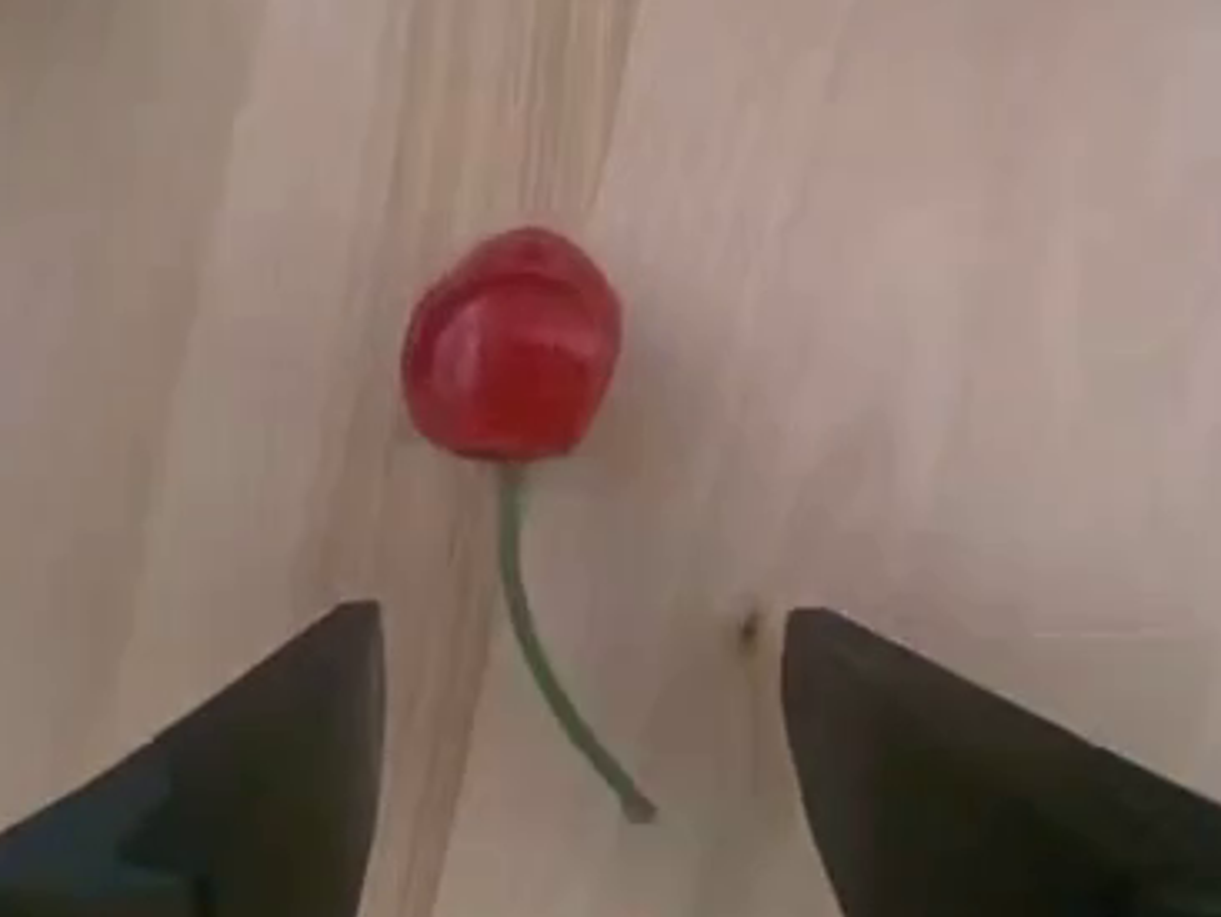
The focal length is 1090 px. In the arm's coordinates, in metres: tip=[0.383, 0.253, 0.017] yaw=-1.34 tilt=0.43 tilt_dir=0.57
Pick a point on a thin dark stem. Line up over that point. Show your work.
Thin dark stem: at (585, 741)
Going straight down, the gripper lands at: (612, 645)
Offset right in the image: about -0.004 m
Offset up in the image: about -0.011 m
Image right, in the arm's axes = (cos(yaw), sin(yaw)) = (cos(-1.34), sin(-1.34)) = (0.229, -0.973)
Image up, in the arm's axes = (-sin(yaw), cos(yaw)) = (0.973, 0.229)
Move = offset right * image right + offset up * image up = -0.004 * (0.229, -0.973) + (-0.011) * (0.973, 0.229) = (-0.012, 0.001) m
Target = tip + move = (0.383, 0.253) + (-0.012, 0.001) = (0.371, 0.254) m
Distance to move = sqrt((-0.012)^2 + 0.001^2) = 0.012 m
Lined up before the move (within 0.02 m)? 0.012 < 0.02, so yes
